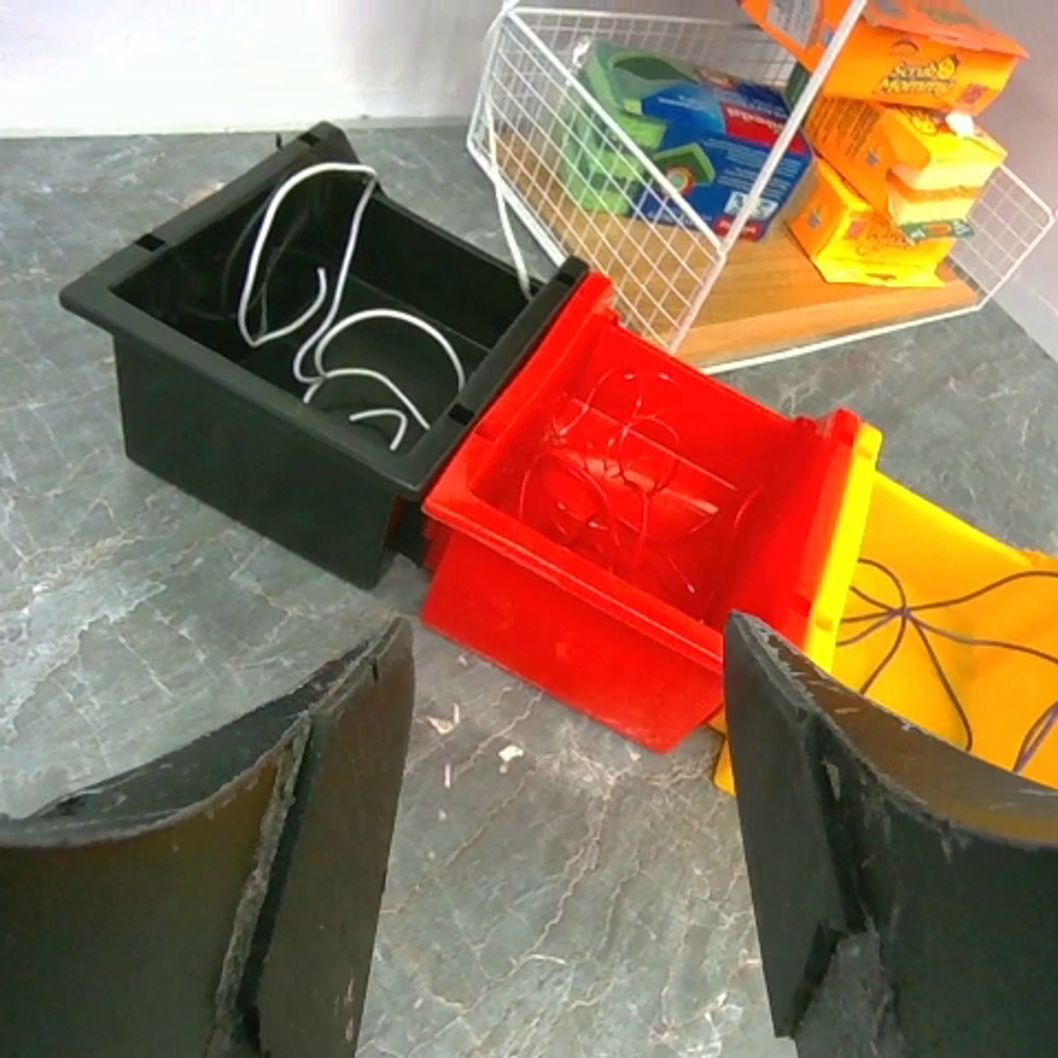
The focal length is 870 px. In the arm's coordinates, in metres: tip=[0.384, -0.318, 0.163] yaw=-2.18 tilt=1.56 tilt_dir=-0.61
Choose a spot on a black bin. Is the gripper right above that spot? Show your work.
Black bin: at (234, 433)
Going straight down, the gripper lands at: (418, 900)
Gap right in the picture ≈ -0.082 m
Gap up in the picture ≈ 0.115 m
Picture right, in the arm's axes = (cos(yaw), sin(yaw)) = (cos(-2.18), sin(-2.18)) = (-0.572, -0.820)
Picture up, in the arm's axes = (-sin(yaw), cos(yaw)) = (0.820, -0.572)
Move = gap right * picture right + gap up * picture up = -0.082 * (-0.572, -0.820) + 0.115 * (0.820, -0.572) = (0.141, 0.001) m
New position = tip + move = (0.384, -0.318) + (0.141, 0.001) = (0.525, -0.317) m
Distance to move = sqrt(0.141^2 + 0.001^2) = 0.141 m
Lined up (within 0.02 m)? 0.141 >= 0.02, so no
